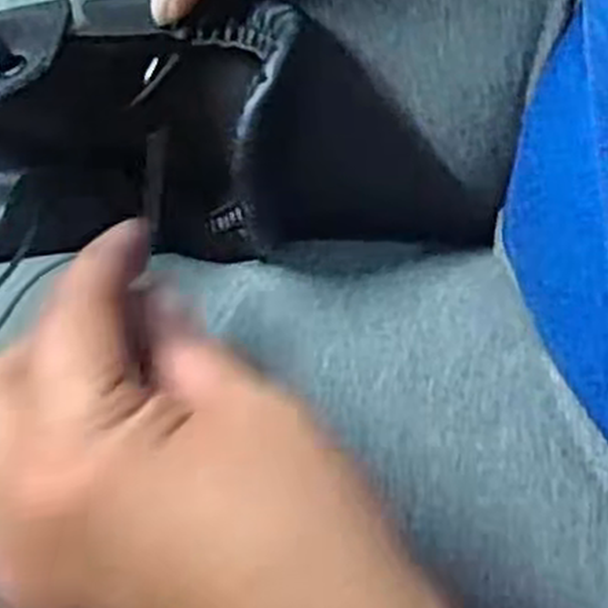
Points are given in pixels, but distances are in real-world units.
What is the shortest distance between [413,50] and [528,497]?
0.137 metres

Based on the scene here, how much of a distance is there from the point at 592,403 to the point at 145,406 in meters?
0.135

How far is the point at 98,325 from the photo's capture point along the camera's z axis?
22.8 centimetres

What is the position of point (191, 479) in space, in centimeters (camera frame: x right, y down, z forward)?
(-2.2, 3.4, 20.6)

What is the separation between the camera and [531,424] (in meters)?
0.290

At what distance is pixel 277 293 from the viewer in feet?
1.026

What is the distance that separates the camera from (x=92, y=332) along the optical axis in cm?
22.6

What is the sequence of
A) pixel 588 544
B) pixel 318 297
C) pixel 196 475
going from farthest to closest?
pixel 318 297 > pixel 588 544 > pixel 196 475

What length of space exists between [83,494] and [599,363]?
0.145 meters

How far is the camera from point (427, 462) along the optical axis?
0.288 meters

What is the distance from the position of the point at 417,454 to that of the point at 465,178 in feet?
0.320

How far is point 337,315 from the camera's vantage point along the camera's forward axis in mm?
306

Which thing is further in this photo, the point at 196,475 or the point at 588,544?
the point at 588,544

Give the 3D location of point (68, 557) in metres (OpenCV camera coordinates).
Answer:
(-0.047, 0.050, 0.210)

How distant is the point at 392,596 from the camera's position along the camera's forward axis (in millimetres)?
212

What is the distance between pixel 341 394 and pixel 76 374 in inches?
3.79

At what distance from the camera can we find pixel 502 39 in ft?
1.004

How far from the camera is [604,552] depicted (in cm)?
28.2

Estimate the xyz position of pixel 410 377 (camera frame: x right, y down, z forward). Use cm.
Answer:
(3.1, 2.1, 29.6)

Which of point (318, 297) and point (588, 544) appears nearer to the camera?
point (588, 544)

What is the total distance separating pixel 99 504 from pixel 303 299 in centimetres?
12.1

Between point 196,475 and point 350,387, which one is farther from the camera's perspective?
point 350,387

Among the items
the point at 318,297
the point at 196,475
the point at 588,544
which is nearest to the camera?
the point at 196,475
